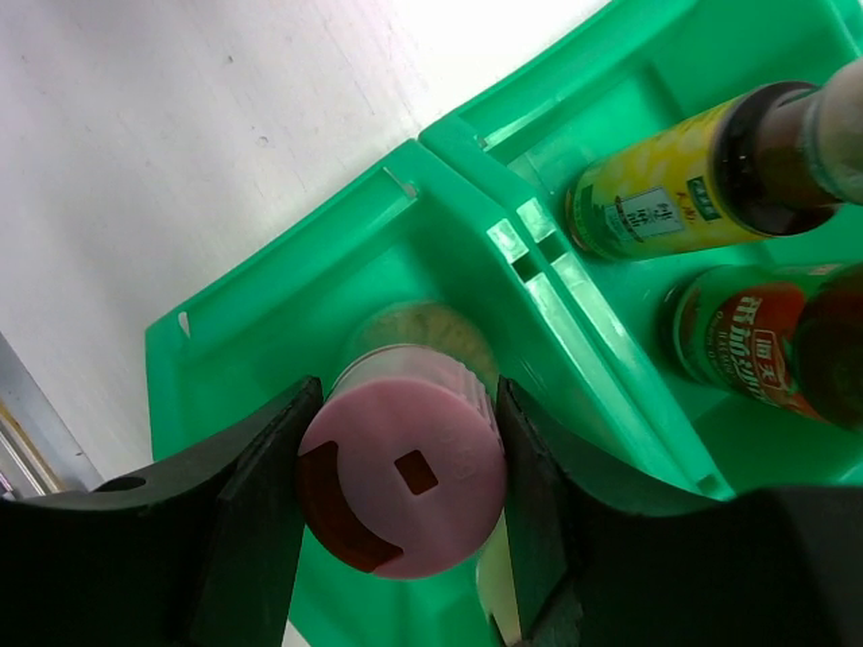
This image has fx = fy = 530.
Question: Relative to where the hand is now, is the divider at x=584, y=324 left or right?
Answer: Right

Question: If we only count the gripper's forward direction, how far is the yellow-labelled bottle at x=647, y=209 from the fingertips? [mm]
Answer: 50 millimeters

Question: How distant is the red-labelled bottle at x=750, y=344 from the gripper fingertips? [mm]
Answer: 115 millimeters

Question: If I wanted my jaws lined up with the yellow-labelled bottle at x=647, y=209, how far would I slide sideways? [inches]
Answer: 3 inches right

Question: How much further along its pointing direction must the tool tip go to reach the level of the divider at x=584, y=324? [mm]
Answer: 17 millimeters

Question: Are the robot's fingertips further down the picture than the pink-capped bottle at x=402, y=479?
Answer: No

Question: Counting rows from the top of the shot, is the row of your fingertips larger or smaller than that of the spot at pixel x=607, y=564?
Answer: Smaller

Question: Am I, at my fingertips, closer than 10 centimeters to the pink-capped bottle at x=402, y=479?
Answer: Yes

